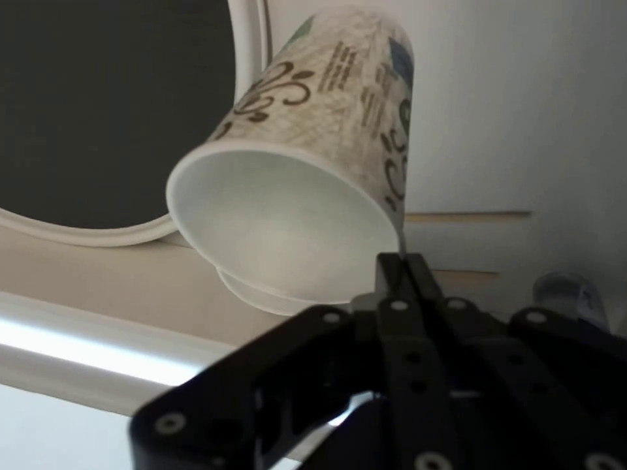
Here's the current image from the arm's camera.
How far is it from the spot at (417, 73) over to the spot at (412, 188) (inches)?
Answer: 3.9 inches
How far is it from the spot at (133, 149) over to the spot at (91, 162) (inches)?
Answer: 2.0 inches
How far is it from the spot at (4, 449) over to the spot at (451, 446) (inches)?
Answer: 19.7 inches
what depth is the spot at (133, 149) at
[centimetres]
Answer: 39.8 centimetres
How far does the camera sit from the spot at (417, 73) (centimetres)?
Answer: 32.6 centimetres
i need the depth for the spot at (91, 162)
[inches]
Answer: 16.5 inches
